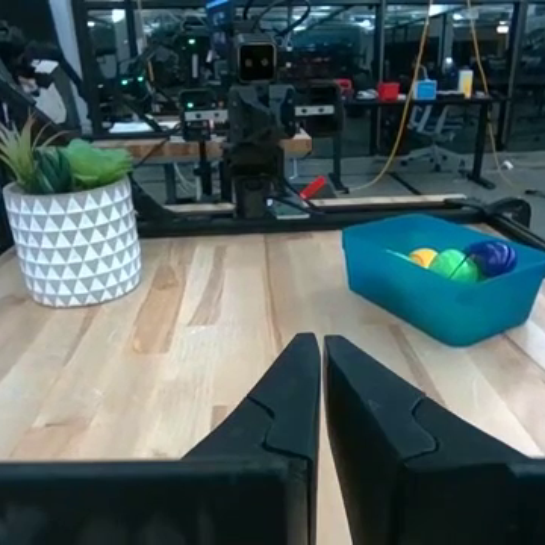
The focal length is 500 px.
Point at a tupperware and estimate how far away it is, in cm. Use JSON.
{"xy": [447, 309], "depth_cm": 43.1}
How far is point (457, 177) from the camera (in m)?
4.86
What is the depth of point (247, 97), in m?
0.53
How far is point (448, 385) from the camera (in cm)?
39.2
